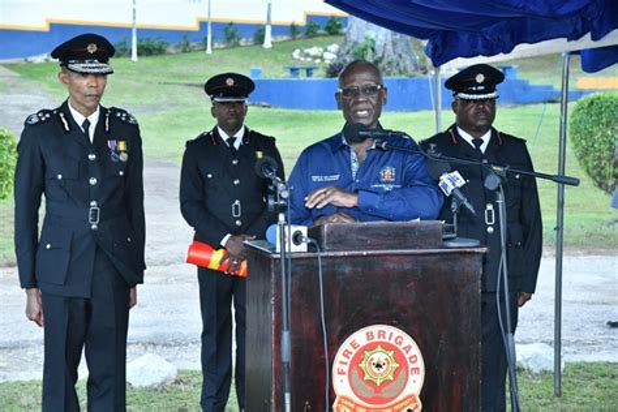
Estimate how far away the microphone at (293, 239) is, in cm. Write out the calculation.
Edges: (266, 238), (308, 238)
Physical span across the view ≈ 13.8 cm
Apparent span = 308 - 266 = 42 px
Focal length ≈ 1200 px
Depth = focal length × physical span / apparent span = 1200 × 13.8 / 42 = 394.3 cm
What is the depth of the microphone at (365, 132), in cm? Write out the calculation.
Edges: (342, 133), (405, 133)
Physical span across the view ≈ 21.8 cm
Apparent span = 405 - 342 = 63 px
Depth = focal length × physical span / apparent span = 1200 × 21.8 / 63 = 415.2 cm
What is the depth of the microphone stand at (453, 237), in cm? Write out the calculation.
Edges: (452, 199), (476, 247)
Physical span across the view ≈ 18.5 cm
Apparent span = √((476 - 452)² + (247 - 199)²) = 54 px
Depth = focal length × physical span / apparent span = 1200 × 18.5 / 54 = 411.1 cm
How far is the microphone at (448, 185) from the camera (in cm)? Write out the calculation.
Edges: (427, 157), (476, 213)
Physical span across the view ≈ 26.5 cm
Apparent span = √((476 - 427)² + (213 - 157)²) = 74 px
Depth = focal length × physical span / apparent span = 1200 × 26.5 / 74 = 429.7 cm
